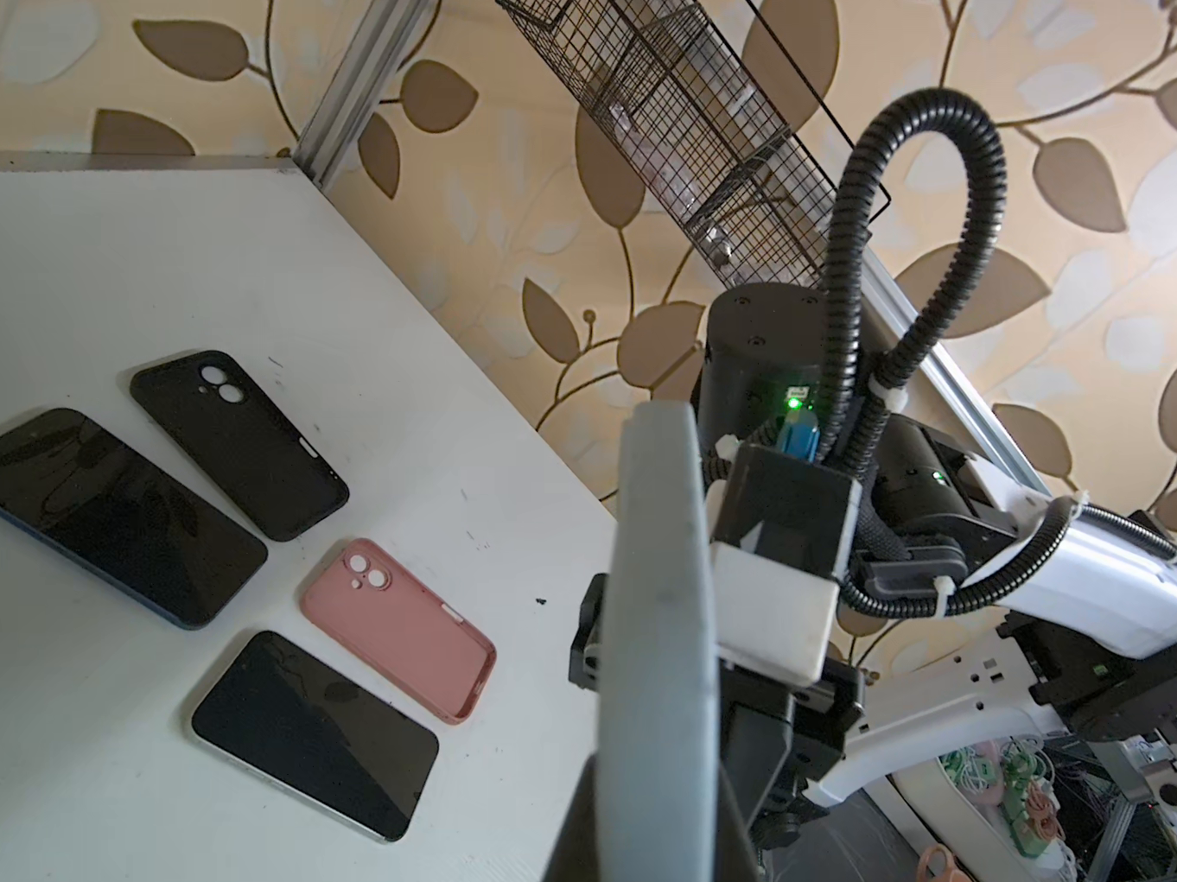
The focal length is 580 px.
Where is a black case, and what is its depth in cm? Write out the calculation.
Location: (238, 443)
Edges: (205, 472), (276, 404)
Span in the image = sqrt((276 - 205)^2 + (472 - 404)^2) = 98 px
True span ≈ 7.7 cm
Depth = focal length * true span / span in the image = 580 * 7.7 / 98 = 45.6 cm
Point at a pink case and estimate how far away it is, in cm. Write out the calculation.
Location: (400, 629)
Edges: (320, 566), (483, 688)
Span in the image = sqrt((483 - 320)^2 + (688 - 566)^2) = 204 px
True span ≈ 15.4 cm
Depth = focal length * true span / span in the image = 580 * 15.4 / 204 = 43.8 cm
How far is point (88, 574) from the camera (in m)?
0.335
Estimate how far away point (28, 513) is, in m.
0.325
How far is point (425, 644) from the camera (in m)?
0.459
